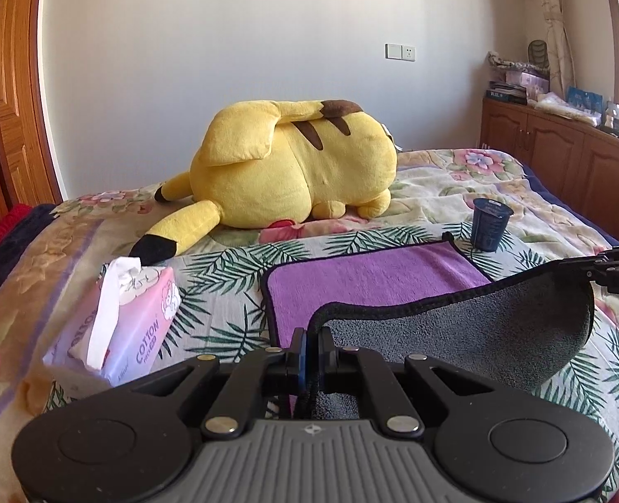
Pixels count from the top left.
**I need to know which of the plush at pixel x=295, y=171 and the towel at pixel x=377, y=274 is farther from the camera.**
the plush

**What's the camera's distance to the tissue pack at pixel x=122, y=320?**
8.7 in

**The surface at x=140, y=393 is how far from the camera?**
2.6 in

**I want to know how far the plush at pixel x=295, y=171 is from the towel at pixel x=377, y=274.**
9.1 in

